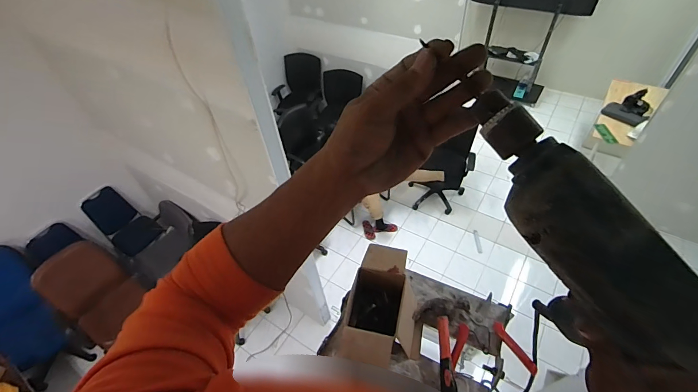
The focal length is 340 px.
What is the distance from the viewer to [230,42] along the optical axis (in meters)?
1.214

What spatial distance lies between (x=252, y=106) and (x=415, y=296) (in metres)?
1.051

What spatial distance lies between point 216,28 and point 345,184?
1149mm

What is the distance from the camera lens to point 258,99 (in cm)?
139.4

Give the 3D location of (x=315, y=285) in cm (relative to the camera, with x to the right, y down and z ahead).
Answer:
(-26.5, 70.9, 271.1)

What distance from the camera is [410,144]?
0.300 meters

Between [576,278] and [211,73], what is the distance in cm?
142.2

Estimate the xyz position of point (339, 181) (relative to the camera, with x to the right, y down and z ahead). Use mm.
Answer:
(-8, -13, 306)

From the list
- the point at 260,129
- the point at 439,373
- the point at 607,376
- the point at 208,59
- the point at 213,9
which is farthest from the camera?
the point at 260,129

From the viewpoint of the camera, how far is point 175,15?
117.9cm

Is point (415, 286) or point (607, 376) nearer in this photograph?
point (607, 376)

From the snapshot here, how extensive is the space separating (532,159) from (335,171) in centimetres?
15.3

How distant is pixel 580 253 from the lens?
21.8cm

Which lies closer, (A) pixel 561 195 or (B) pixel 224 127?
(A) pixel 561 195

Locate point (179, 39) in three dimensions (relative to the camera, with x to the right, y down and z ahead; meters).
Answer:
(-0.615, -0.571, 1.250)

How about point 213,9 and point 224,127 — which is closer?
point 213,9

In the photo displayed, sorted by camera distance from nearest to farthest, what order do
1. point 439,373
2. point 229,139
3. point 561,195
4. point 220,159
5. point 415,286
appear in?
point 561,195
point 439,373
point 415,286
point 229,139
point 220,159

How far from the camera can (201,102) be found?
1.522 m

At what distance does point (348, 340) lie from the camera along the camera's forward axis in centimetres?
54.8

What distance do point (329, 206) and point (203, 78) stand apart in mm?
1304

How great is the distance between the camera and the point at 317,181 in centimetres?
31.2

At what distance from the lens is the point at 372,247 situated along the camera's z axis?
0.653 metres

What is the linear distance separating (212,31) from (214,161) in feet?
2.826
